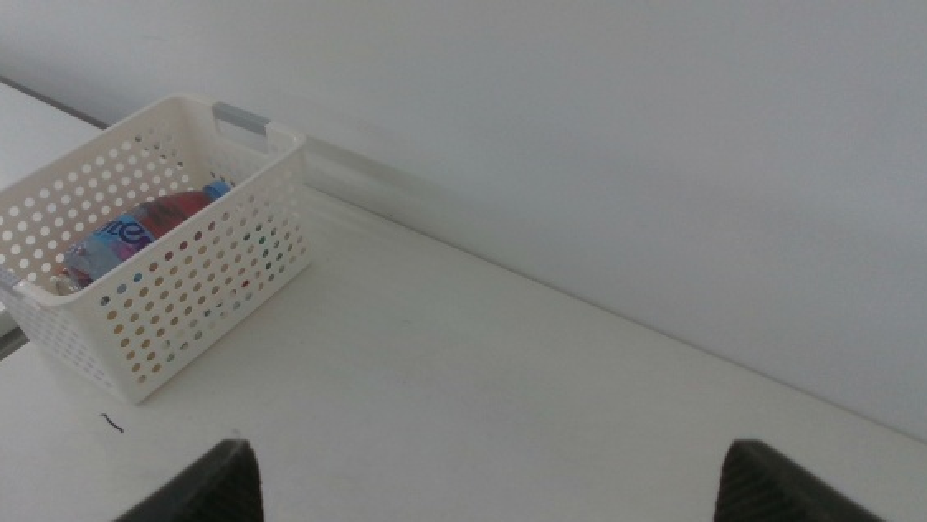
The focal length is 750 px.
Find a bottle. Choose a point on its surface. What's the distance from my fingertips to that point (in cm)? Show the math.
Where the fingertips would meet: at (489, 496), depth ≈ 11.9 cm
Bottle: at (152, 220), depth ≈ 66.2 cm
Ahead = object depth - fingertip depth = 66.2 - 11.9 = 54.3 cm
Right of the fingertips ≈ -26.7 cm
Down from the fingertips ≈ -9.9 cm
Straight-line distance = √(ahead² + right² + down²) = √(54.3² + (-26.7)² + (-9.9)²) = 61.3 cm
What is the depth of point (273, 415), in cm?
64.5
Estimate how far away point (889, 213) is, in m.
0.491
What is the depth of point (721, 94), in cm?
51.1
